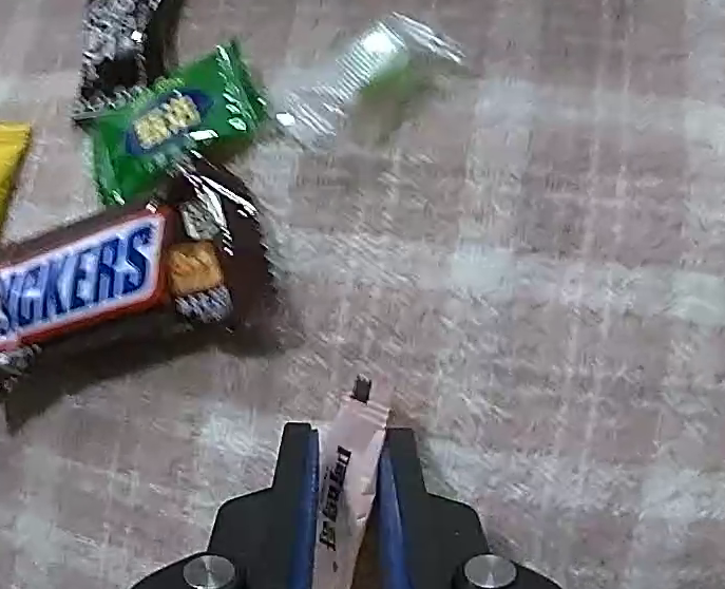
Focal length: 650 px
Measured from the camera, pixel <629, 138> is 127 millimetres away.
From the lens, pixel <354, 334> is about 132 millimetres away.
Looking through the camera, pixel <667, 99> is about 126 millimetres away.
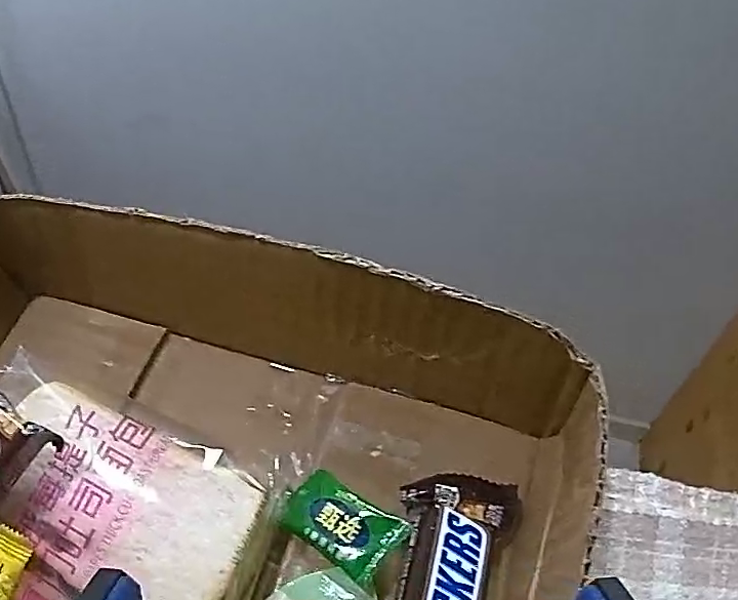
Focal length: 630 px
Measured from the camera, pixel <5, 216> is 234 millimetres away.
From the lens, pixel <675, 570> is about 206 millimetres away.
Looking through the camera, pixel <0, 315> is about 256 millimetres away.
